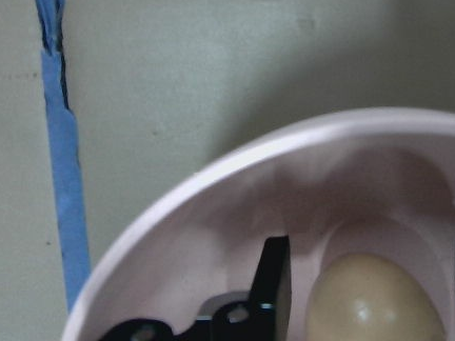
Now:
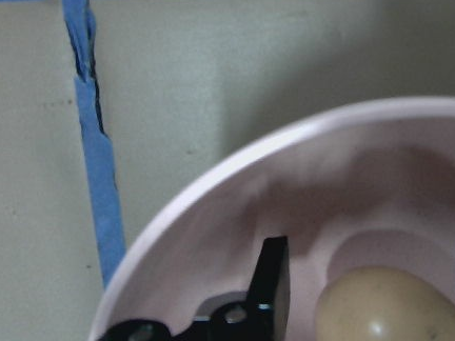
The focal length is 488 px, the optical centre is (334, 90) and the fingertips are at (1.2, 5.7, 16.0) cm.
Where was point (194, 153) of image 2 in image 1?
[159, 134]
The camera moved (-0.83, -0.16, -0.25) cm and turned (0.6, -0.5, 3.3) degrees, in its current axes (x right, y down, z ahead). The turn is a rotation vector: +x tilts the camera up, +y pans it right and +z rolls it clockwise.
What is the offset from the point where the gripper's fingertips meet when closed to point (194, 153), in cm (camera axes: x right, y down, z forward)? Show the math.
In image 1: (159, 134)
Lens distortion: small
With the camera's turn undone = (159, 134) rotated by (-0.6, 0.5, -3.3) degrees = (167, 149)
Shift in x = 167 - 194 = -27 px
Pixels from centre = 167 - 334 = -167 px
Depth = (focal length * move right - pixels from centre * move ahead) / shift = (488 * (-0.83) - (-167) * (-0.25)) / (-27) = (-405.04 - 41.75) / (-27) = -446.79 / (-27) = 16.5 cm
Right of the camera = (x - centre x) * depth / focal length = (194 - 334) * 16.5 / 488 = -4.7 cm
Down from the camera = (y - centre y) * depth / focal length = (153 - 90) * 16.5 / 488 = 2.1 cm
Offset = (right, down, depth) - fingertips = (-4.7, 2.1, 16.5) - (1.2, 5.7, 16.0) = (-5.9, -3.6, 0.5) cm
Between the fingers? no
